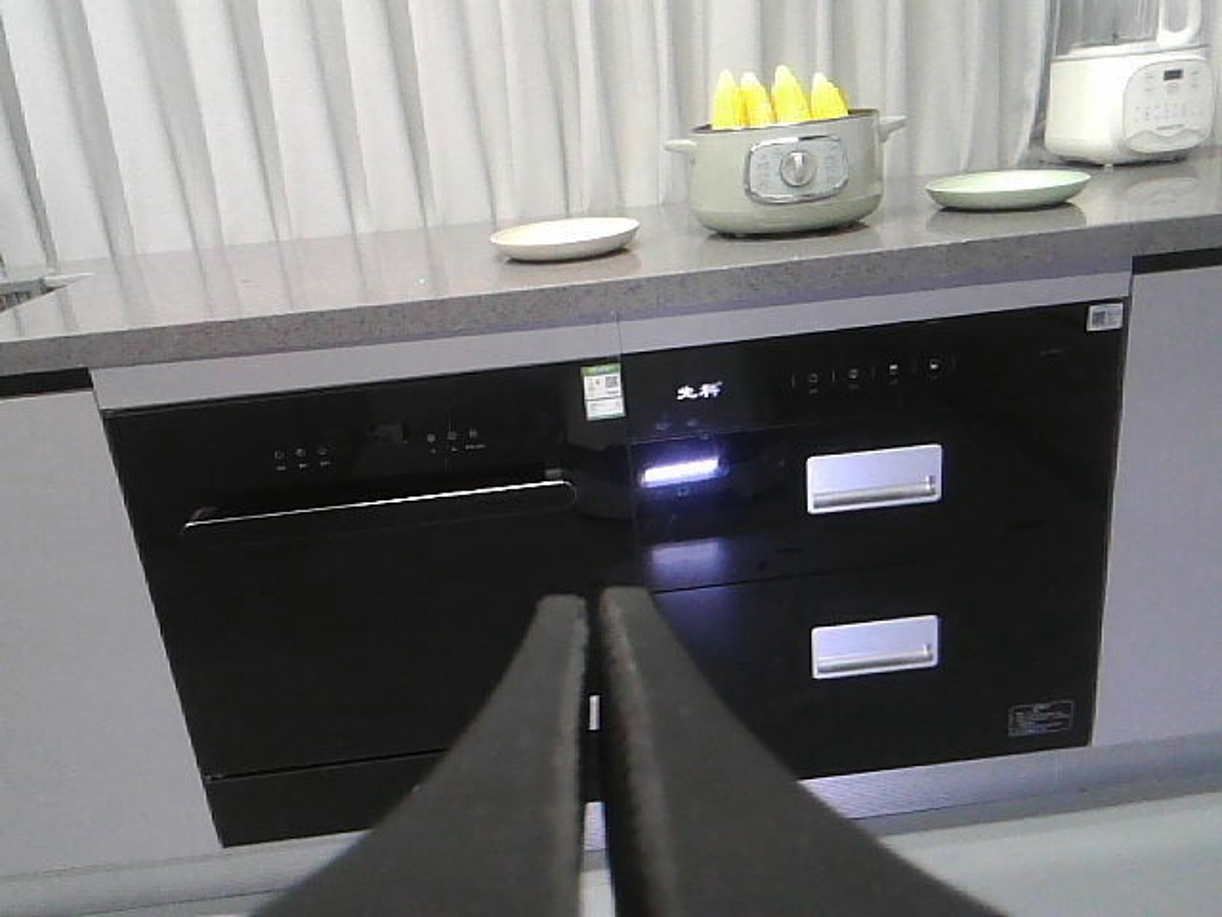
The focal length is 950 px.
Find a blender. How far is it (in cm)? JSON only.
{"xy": [1131, 81], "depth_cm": 141.0}
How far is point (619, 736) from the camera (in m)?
0.097
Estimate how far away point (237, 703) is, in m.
1.186
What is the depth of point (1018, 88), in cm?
161.3
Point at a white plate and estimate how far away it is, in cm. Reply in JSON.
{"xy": [596, 237], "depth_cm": 115.1}
